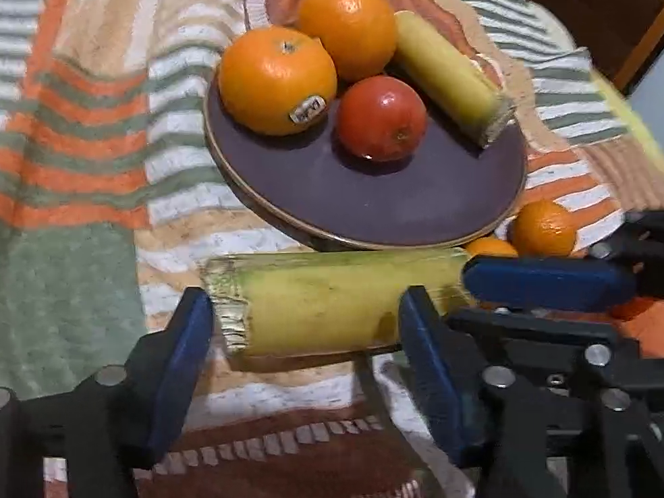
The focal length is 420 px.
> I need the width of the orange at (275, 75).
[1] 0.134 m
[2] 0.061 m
[2] 0.061 m
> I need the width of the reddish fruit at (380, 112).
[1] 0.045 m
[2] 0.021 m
[1] 0.045 m
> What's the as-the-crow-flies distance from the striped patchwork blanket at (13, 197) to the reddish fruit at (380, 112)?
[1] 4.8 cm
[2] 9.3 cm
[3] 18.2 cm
[3] 18.2 cm
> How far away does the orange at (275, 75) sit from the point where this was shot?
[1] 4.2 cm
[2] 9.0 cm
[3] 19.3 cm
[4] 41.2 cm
[3] 19.3 cm
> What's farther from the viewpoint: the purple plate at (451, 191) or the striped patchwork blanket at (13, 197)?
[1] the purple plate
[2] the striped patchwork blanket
[1] the purple plate
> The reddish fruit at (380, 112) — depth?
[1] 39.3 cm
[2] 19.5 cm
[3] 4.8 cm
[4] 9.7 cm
[2] 19.5 cm
